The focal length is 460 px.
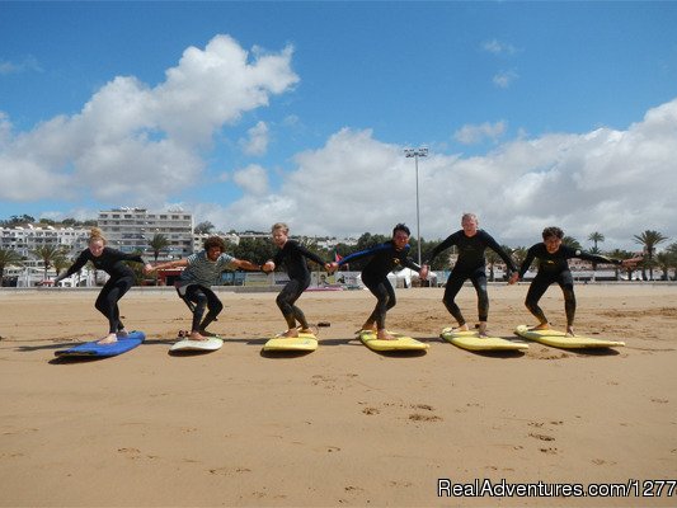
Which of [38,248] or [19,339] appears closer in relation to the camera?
[19,339]

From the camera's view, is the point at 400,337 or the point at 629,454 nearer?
the point at 629,454

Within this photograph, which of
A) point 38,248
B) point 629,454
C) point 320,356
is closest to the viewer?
point 629,454

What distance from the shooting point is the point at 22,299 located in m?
29.6

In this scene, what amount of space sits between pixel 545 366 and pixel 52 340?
339 inches

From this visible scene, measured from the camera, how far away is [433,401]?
15.1ft

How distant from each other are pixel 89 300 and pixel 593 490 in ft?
91.7

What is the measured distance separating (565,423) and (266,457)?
265cm

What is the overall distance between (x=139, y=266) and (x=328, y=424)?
7390 centimetres

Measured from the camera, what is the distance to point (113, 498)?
279cm

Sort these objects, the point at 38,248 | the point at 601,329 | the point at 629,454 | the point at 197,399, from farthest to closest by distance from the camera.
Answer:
the point at 38,248 > the point at 601,329 > the point at 197,399 > the point at 629,454

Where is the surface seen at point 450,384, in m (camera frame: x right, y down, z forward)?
(1.28, 1.49, 5.24)

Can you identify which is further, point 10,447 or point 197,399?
point 197,399

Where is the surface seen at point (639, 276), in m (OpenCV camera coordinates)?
(49.61, 3.70, 75.62)

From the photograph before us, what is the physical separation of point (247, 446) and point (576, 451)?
8.25 feet

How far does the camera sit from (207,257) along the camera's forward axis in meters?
7.90

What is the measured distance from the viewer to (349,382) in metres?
5.28

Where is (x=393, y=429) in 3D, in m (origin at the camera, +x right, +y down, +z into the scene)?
(0.46, 1.48, 3.87)

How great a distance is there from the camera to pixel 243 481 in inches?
117

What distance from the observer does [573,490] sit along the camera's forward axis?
9.78ft

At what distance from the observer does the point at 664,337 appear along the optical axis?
28.0 ft

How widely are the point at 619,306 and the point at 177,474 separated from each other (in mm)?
17598

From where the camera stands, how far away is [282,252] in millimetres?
7822
